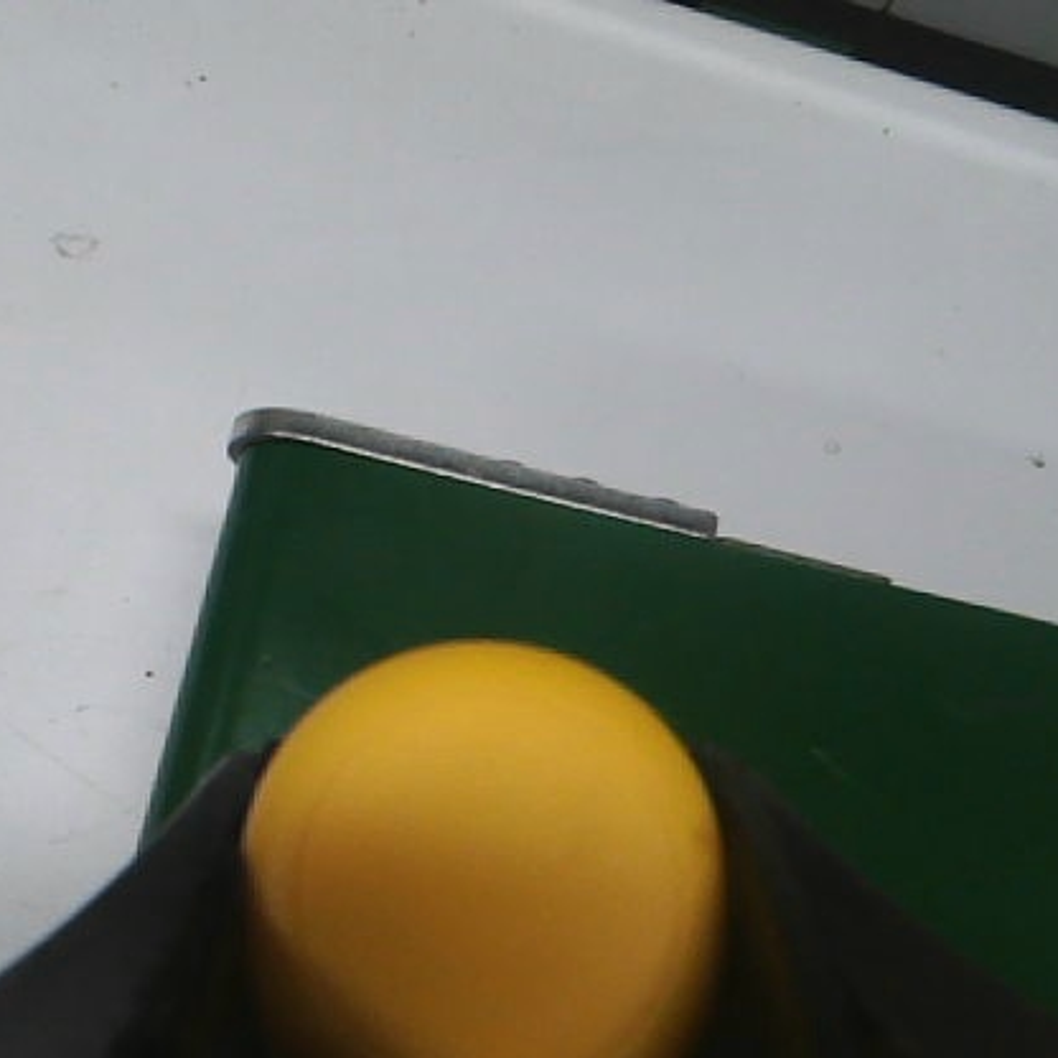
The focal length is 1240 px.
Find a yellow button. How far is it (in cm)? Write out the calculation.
Pixel: (484, 832)
Endpoints: (253, 907), (721, 907)
Span in the image = 721 - 253 = 468 px
True span ≈ 3.8 cm
Distance = focal length × true span / span in the image = 1240 × 3.8 / 468 = 10.1 cm
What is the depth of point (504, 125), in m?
0.31
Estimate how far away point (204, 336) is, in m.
0.28
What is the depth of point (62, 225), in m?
0.28
